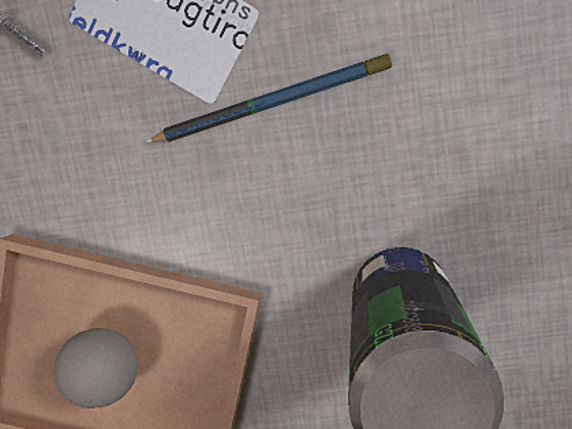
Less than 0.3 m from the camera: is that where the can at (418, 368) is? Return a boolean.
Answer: True
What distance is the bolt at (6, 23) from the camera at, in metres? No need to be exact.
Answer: Estimated at 0.31 m.
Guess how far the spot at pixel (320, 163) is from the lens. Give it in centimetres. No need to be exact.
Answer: Its depth is about 31 cm.
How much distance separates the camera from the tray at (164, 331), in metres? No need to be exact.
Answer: It's roughly 0.34 m from the lens.
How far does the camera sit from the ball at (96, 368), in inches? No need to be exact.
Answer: Estimated at 12 in.
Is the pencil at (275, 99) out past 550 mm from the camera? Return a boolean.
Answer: False
